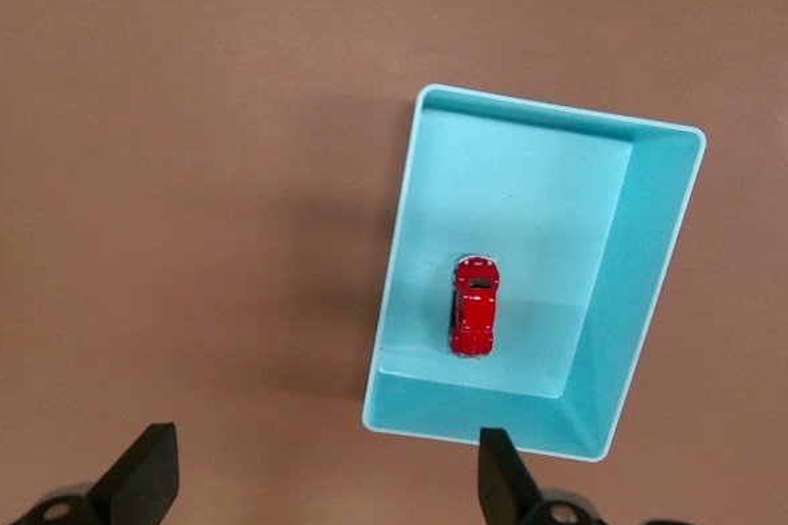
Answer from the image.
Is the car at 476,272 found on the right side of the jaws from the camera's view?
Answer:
yep
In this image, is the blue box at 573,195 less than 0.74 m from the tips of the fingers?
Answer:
yep
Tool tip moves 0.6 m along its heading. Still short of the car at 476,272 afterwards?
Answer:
nope
